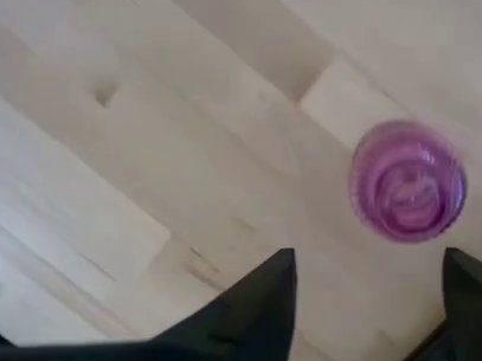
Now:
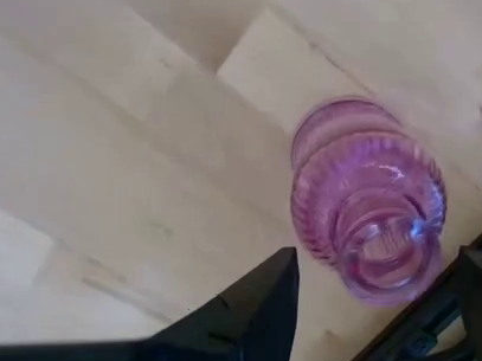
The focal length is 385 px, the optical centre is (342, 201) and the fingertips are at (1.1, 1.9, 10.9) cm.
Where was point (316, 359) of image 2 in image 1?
[370, 360]
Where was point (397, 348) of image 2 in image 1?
[443, 347]
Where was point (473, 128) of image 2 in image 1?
out of view
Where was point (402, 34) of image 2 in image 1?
[442, 72]
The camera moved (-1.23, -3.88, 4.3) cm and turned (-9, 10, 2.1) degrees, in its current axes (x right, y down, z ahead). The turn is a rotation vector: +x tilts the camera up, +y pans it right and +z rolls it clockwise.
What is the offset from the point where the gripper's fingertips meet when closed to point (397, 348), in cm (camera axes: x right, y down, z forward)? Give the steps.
Same point in image 1: (443, 347)
Lens distortion: small
Corrected for the turn = (443, 347) rotated by (9, -10, -2.1) degrees = (375, 276)
Disparity in y = 276 - 348 = -72 px
Pixels from centre = 276 - 201 = 75 px
Depth = (focal length * move down - pixels from centre * move ahead) / disparity = (385 * (-3.88) - 75 * 4.3) / (-72) = (-1493.8 - 322.5) / (-72) = -1816.3 / (-72) = 25.2 cm
Right of the camera = (x - centre x) * depth / focal length = (397 - 342) * 25.2 / 385 = 3.6 cm
Down from the camera = (y - centre y) * depth / focal length = (348 - 201) * 25.2 / 385 = 9.6 cm
From the fingertips = (right, down, depth) - fingertips = (3.6, 9.6, 25.2) - (1.1, 1.9, 10.9) = (2.5, 7.7, 14.3) cm
Between the fingers? no
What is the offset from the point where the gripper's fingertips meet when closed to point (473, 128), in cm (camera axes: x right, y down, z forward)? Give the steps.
Same point in image 1: out of view, so can't triangulate
Estimated depth ~ 22.2 cm
Right of the camera = (x - centre x) * depth / focal length = (473 - 342) * 22.2 / 385 = 7.6 cm
Down from the camera = (y - centre y) * depth / focal length = (128 - 201) * 22.2 / 385 = -4.2 cm
From the fingertips = (right, down, depth) - fingertips = (7.6, -4.2, 22.2) - (1.1, 1.9, 10.9) = (6.5, -6.1, 11.3) cm
Between the fingers? no
